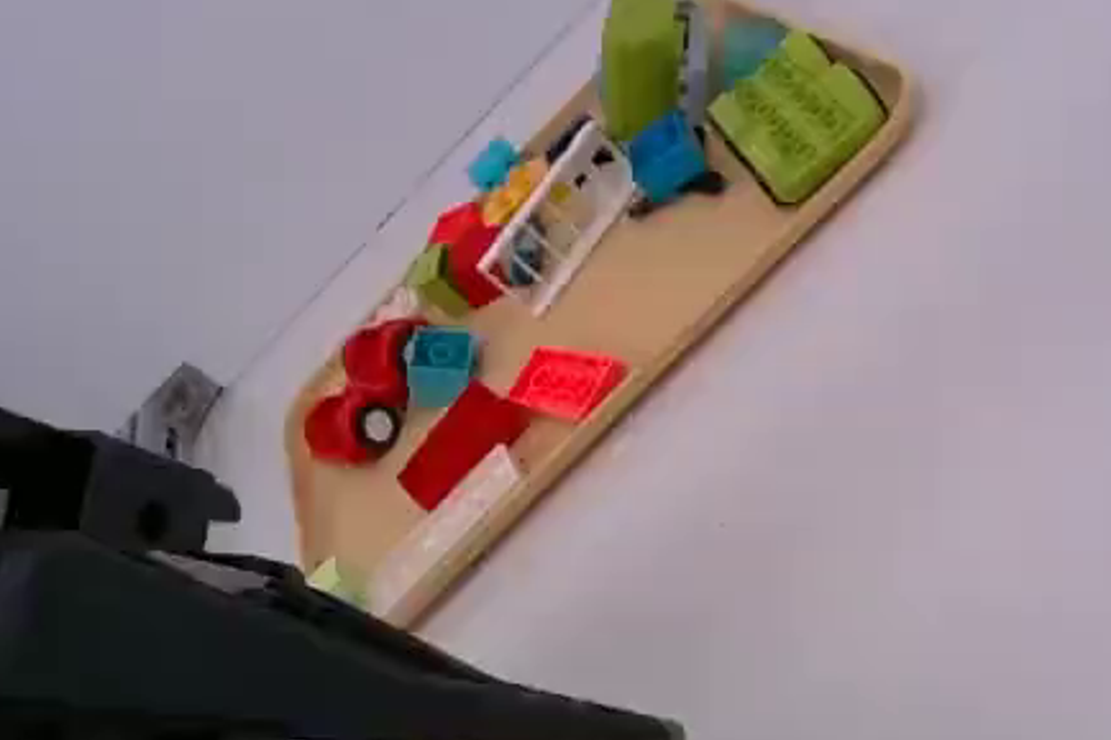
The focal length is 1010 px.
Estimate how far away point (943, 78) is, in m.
0.43
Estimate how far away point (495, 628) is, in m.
0.43
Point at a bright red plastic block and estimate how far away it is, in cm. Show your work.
Location: (564, 385)
Opposite edges: (557, 415), (578, 352)
Apparent span = sqrt((578 - 557)**2 + (415 - 352)**2) = 66 px
Physical span ~ 3.2 cm
Distance from the camera = focal length * physical span / apparent span = 1010 * 3.2 / 66 = 49.0 cm
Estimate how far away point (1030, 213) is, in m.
0.36
